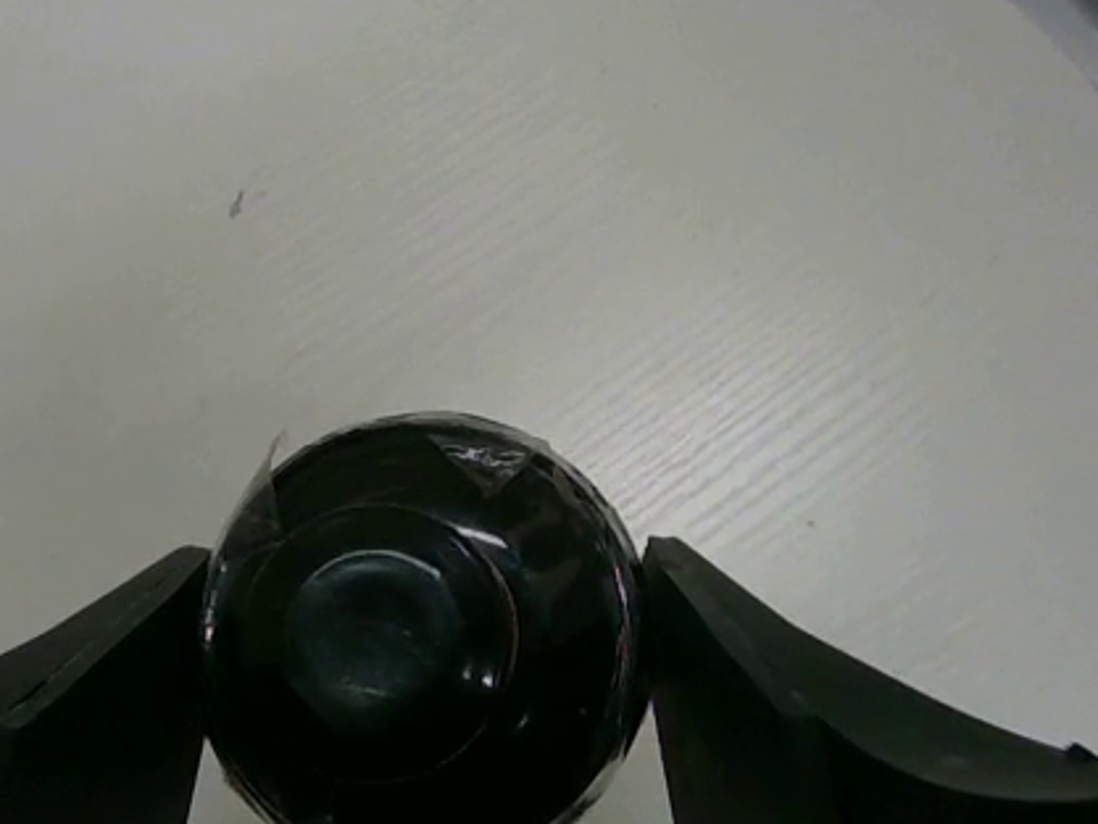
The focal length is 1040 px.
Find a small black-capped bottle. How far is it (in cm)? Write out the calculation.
Pixel: (422, 606)
Endpoints: (204, 657), (640, 639)
Span in the image = √((640 − 204)² + (657 − 639)²) = 436 px
Real span ≈ 5.1 cm
Depth = focal length × real span / span in the image = 1040 × 5.1 / 436 = 12.2 cm
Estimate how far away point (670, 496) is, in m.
0.235
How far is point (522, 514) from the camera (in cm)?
12.3
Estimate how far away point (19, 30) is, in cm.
28.5
